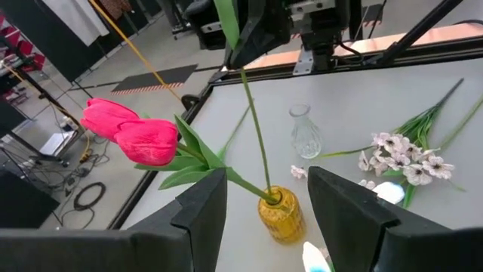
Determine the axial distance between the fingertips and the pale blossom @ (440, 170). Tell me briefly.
Measured along the approach axis, the fingertips are short of the pale blossom @ (440, 170) by 21.2cm.
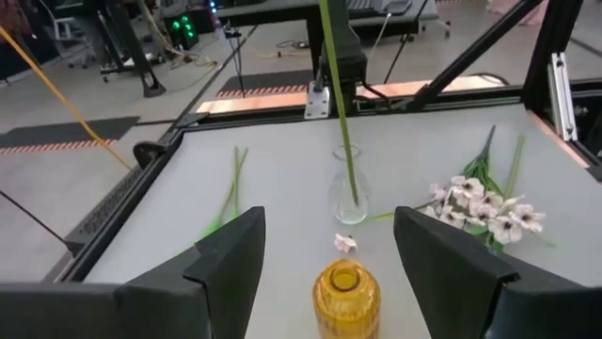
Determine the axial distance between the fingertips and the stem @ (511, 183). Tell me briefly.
Measured along the approach axis, the fingertips are short of the stem @ (511, 183) by 31.1cm.
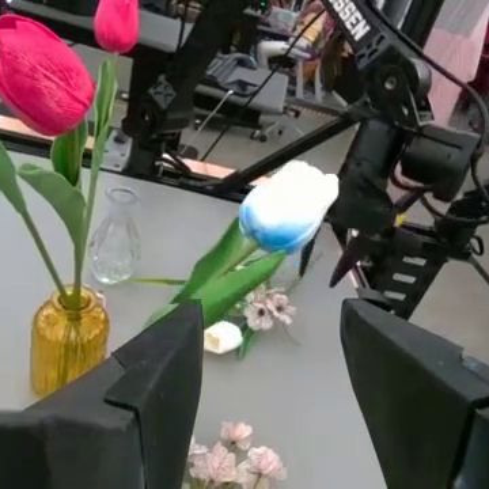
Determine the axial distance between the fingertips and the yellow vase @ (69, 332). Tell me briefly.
Measured along the approach axis, the fingertips are short of the yellow vase @ (69, 332) by 20.2cm.
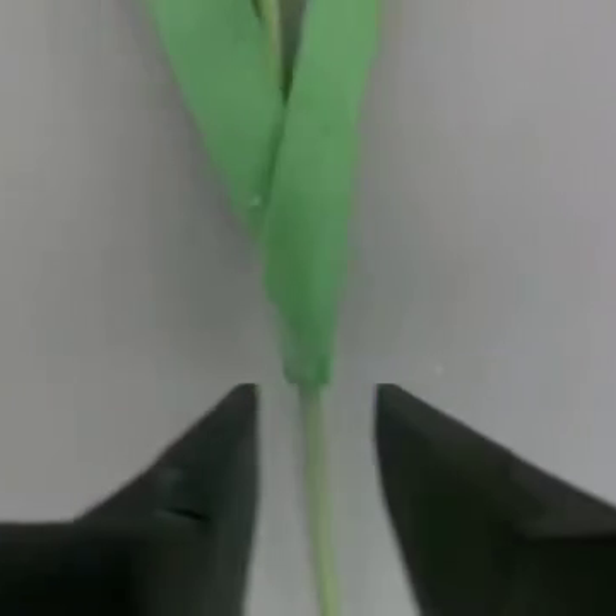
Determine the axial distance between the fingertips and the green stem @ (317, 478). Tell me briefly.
Measured along the approach axis, the fingertips are short of the green stem @ (317, 478) by 0.8cm.
